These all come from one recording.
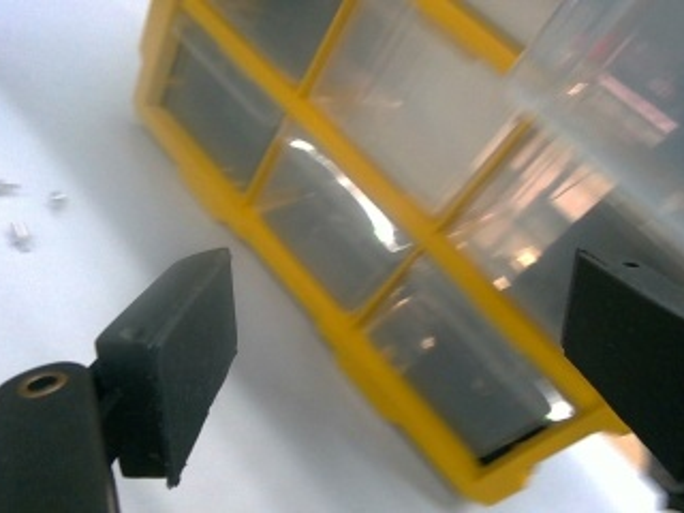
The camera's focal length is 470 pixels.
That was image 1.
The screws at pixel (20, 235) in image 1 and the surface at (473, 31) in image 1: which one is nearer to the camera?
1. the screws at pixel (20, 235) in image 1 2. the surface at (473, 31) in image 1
2

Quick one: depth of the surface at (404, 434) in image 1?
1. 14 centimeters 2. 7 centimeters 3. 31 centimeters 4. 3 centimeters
3

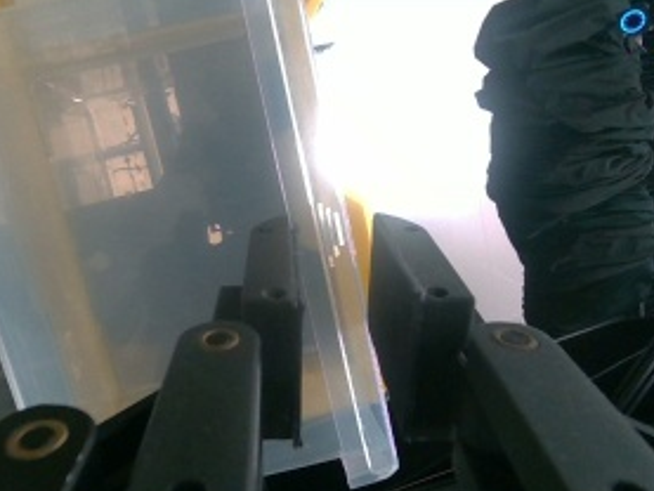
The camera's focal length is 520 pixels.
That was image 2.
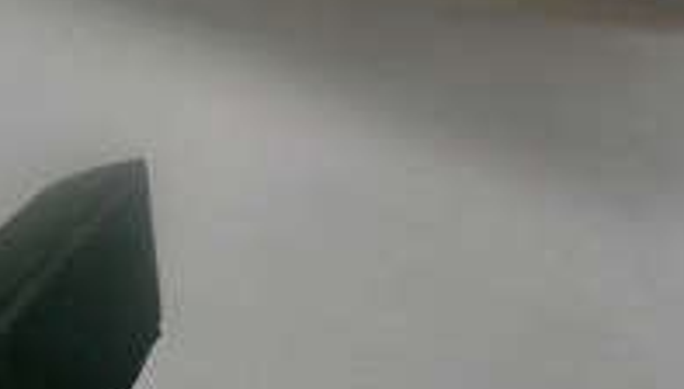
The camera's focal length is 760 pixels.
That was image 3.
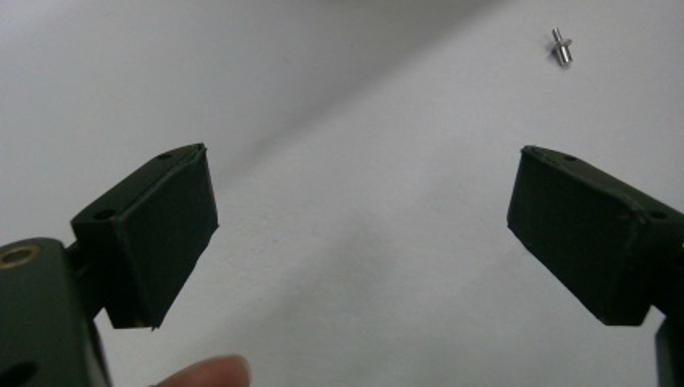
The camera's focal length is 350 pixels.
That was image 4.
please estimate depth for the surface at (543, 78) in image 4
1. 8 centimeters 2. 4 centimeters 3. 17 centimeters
3

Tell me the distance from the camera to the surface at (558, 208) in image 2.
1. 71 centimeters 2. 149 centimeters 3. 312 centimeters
2

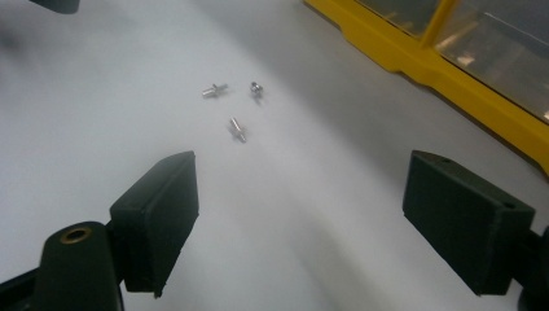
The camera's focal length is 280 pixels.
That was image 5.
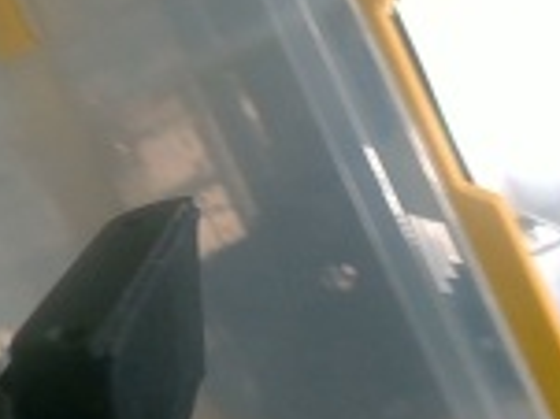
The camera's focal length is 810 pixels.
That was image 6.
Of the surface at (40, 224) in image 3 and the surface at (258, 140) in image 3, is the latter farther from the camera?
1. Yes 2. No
1

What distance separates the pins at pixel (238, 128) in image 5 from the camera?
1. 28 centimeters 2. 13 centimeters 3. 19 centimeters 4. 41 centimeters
3

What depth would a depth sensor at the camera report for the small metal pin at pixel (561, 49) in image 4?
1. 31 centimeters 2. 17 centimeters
2

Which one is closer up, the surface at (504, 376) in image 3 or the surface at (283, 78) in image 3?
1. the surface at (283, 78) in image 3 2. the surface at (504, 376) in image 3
2

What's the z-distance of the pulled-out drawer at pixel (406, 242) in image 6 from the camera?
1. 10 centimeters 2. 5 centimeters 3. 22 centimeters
3

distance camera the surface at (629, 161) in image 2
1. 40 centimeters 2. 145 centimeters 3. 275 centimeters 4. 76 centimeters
2

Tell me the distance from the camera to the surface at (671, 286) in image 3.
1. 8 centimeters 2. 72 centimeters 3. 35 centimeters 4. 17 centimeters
4

